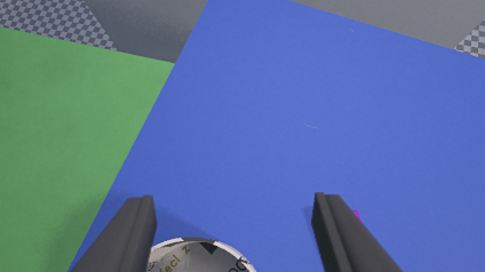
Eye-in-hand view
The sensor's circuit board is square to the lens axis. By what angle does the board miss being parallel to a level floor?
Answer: approx. 17 degrees
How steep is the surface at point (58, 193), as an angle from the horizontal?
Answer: approx. 0 degrees
